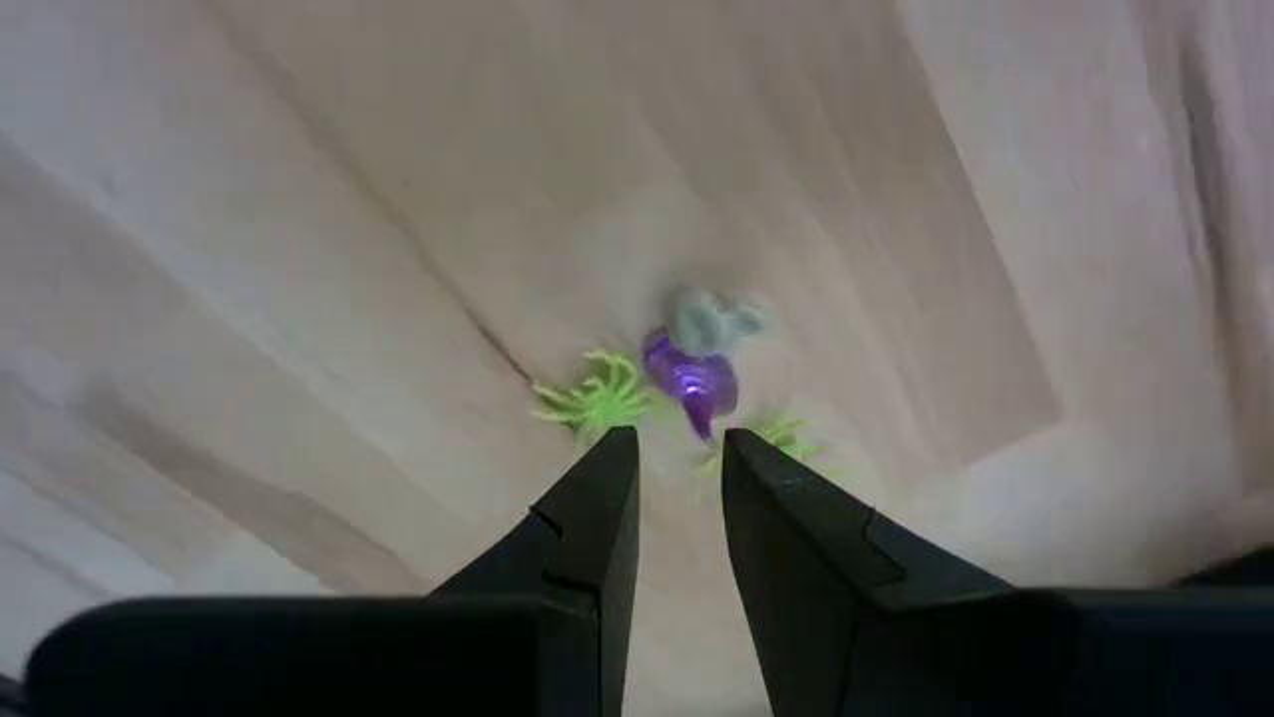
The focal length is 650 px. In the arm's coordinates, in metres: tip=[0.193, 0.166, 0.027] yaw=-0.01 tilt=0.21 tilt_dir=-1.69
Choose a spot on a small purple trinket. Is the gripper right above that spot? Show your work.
Small purple trinket: pixel (697, 379)
Where the gripper would land: (688, 374)
Gap right in the image: about 0.002 m
Gap up in the image: about -0.001 m
Image right, in the arm's axes = (cos(yaw), sin(yaw)) = (cos(-0.01), sin(-0.01)) = (1.000, -0.010)
Image up, in the arm's axes = (-sin(yaw), cos(yaw)) = (0.010, 1.000)
Move = gap right * image right + gap up * image up = 0.002 * (1.000, -0.010) + (-0.001) * (0.010, 1.000) = (0.002, -0.001) m
Target = tip + move = (0.193, 0.166) + (0.002, -0.001) = (0.195, 0.165) m
Length of the move = sqrt(0.002^2 + (-0.001)^2) = 0.002 m
Lined up (within 0.02 m)? 0.002 < 0.02, so yes
